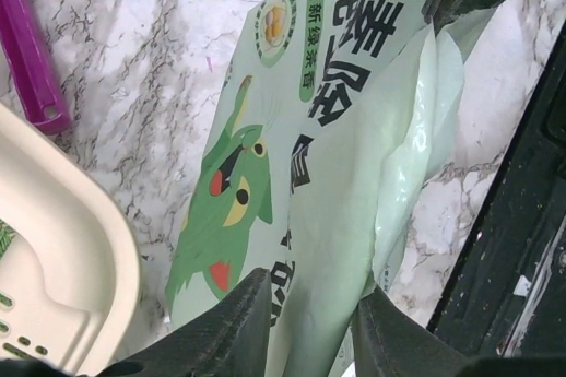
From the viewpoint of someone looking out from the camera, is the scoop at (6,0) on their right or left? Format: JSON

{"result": "left"}

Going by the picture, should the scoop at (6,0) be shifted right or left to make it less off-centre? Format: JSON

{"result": "right"}

